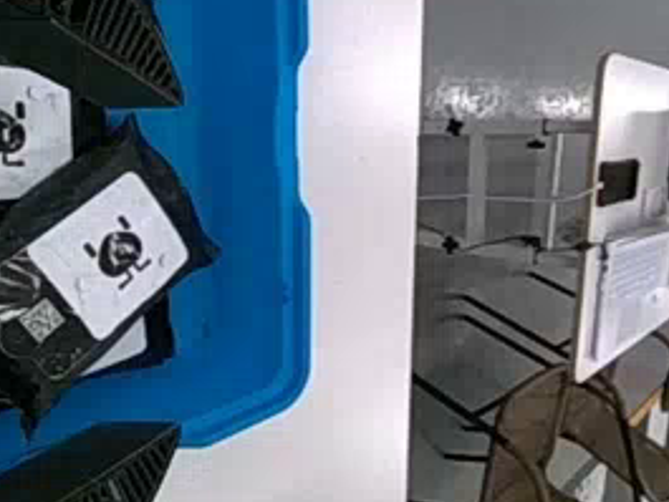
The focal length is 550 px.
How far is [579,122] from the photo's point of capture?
2.379 metres

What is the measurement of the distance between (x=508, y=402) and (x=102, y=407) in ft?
4.143

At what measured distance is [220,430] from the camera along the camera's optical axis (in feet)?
0.984

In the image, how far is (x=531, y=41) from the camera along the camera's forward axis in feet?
6.578

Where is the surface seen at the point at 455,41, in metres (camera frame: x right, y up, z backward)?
(0.388, 0.668, -1.725)

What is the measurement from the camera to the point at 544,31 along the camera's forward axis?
2.056 meters

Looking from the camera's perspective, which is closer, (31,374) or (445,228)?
(31,374)

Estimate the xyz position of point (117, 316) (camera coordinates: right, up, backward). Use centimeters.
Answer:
(-10.2, -3.1, -26.9)

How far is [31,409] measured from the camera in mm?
250

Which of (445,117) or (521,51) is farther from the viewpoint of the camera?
(521,51)

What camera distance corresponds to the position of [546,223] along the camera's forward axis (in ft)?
7.027

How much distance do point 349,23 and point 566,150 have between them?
2.194 meters

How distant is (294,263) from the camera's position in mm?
322

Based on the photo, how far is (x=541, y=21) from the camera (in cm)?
202.8

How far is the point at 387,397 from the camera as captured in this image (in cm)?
51.7

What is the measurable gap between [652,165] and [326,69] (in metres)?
0.928

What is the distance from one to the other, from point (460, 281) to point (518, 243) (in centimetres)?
77.9

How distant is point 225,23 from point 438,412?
1842 millimetres

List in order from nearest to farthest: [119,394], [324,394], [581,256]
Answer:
[119,394] → [324,394] → [581,256]

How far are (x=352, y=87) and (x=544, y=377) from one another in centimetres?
131.4

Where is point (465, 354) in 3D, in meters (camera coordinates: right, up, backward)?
(0.498, -0.392, -2.019)

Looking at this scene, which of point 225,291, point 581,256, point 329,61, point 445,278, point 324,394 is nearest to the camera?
point 225,291
